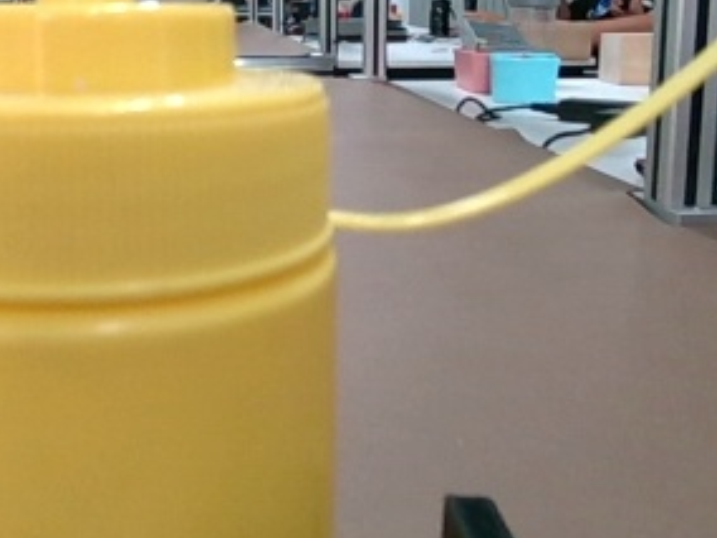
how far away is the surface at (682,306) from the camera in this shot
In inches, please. 22.4 inches
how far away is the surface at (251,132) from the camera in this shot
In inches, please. 4.0 inches
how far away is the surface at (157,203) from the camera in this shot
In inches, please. 3.8 inches
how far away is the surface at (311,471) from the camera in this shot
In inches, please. 4.7 inches
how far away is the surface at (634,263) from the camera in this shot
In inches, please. 25.7 inches
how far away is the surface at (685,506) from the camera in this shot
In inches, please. 14.1 inches
